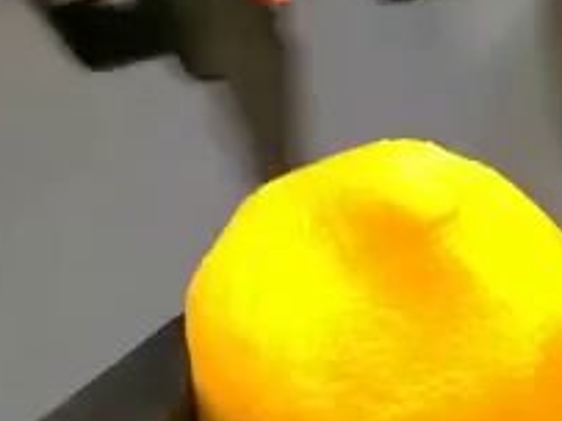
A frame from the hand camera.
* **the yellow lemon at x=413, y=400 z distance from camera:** 3 in
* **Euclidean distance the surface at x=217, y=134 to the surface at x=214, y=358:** 16 in
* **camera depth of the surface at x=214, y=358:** 3 in
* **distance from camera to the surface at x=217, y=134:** 19 in
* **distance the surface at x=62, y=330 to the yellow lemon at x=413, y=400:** 13 in
